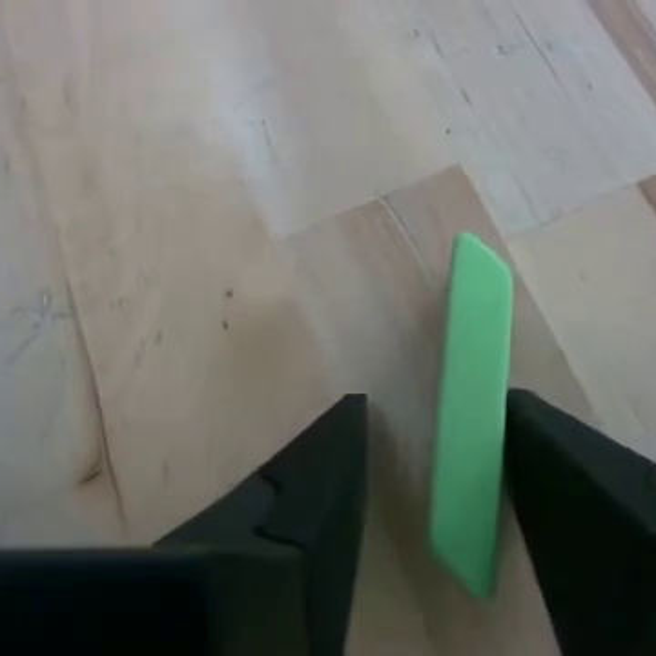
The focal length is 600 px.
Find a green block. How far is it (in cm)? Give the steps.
Location: (471, 434)
Edges: (459, 580), (485, 242)
Apparent size = sqrt((485 - 459)^2 + (580 - 242)^2) = 339 px
Actual size: about 5.8 cm
Depth = focal length * actual size / apparent size = 600 * 5.8 / 339 = 10.3 cm
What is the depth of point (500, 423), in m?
0.100
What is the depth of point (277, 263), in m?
0.126
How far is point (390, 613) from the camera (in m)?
0.105
